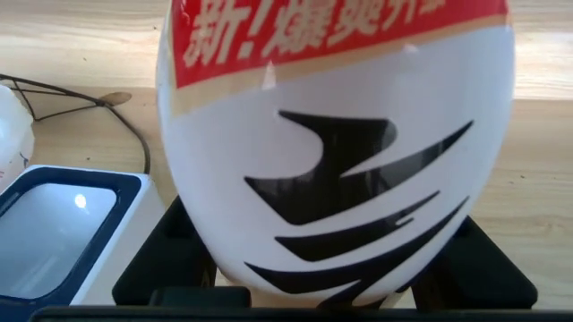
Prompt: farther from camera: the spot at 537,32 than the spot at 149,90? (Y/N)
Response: N

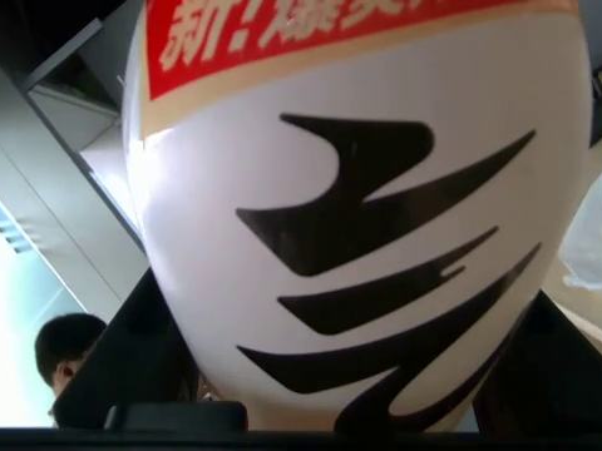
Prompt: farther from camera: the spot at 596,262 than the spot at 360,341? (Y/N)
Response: Y

